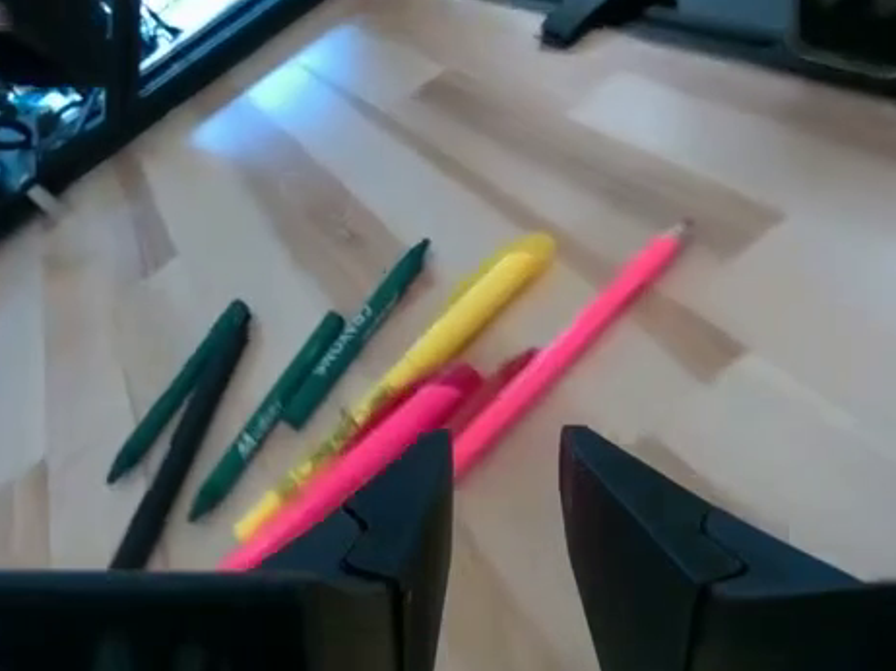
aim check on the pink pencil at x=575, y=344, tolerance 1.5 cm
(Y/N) N
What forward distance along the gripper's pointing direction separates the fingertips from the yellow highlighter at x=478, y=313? Roughly 10.0 cm.
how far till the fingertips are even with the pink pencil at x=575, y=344 About 7.7 cm.
